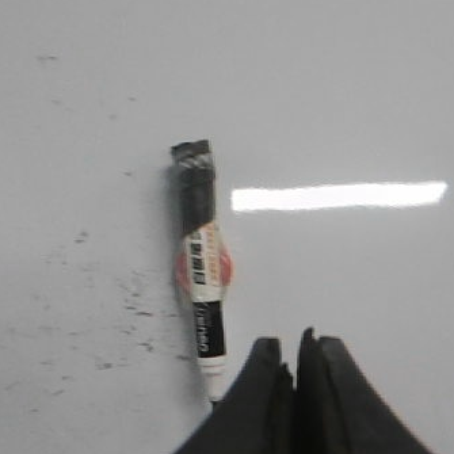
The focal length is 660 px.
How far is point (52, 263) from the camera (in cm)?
34.6
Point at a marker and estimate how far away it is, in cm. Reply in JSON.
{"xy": [202, 270], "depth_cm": 33.1}
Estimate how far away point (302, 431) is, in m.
0.113
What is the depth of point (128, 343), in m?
0.352
